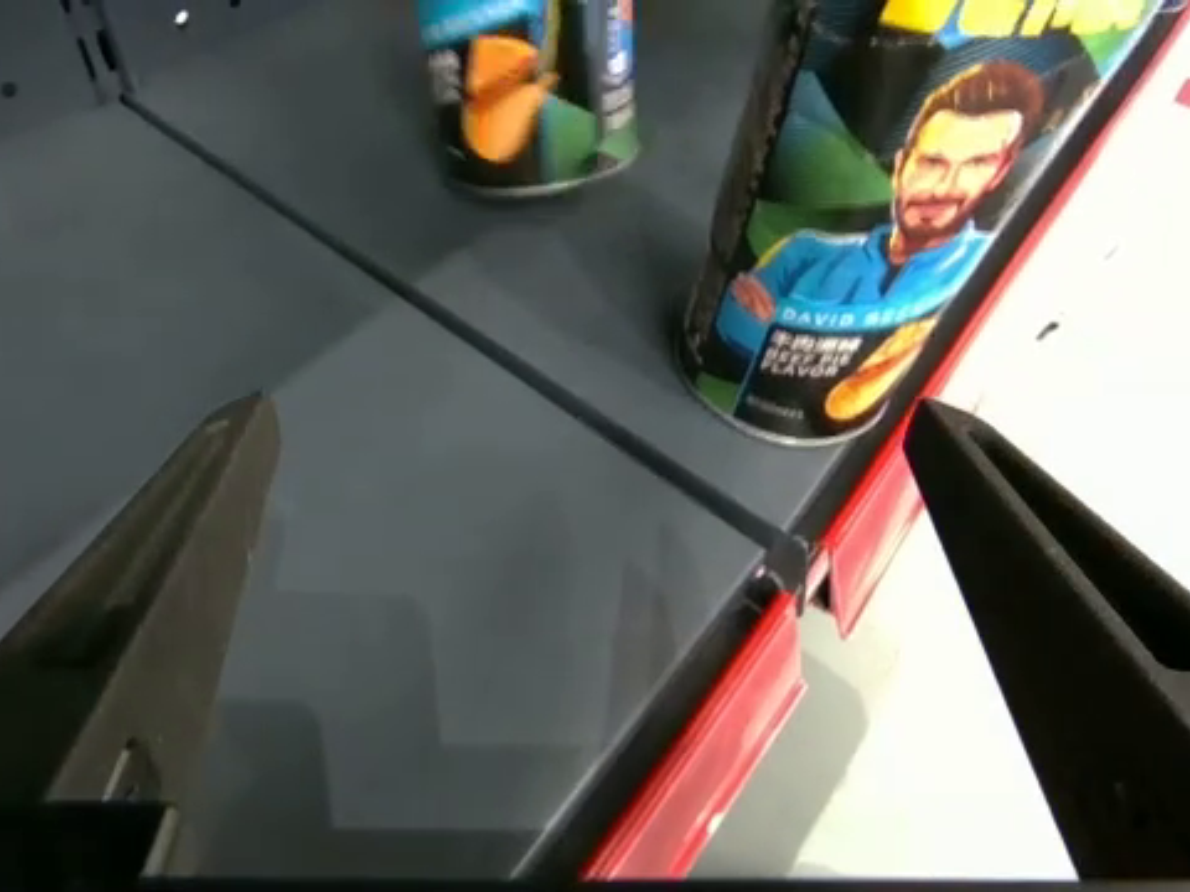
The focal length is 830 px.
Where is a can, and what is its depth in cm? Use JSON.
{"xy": [529, 58], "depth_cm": 25.3}
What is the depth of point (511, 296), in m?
0.265
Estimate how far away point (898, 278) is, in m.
0.187
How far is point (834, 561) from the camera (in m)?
0.224
